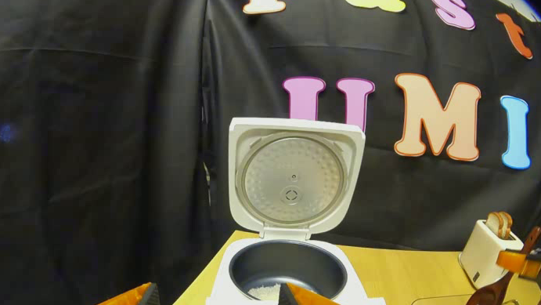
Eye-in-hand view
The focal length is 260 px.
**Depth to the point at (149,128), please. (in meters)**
0.645 meters

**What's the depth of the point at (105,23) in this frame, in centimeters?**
45.2 centimeters

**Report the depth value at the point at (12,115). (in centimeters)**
27.7 centimeters

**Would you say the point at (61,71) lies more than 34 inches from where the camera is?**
no

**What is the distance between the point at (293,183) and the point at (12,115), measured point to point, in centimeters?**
56.1 centimeters

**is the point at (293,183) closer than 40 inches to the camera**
yes

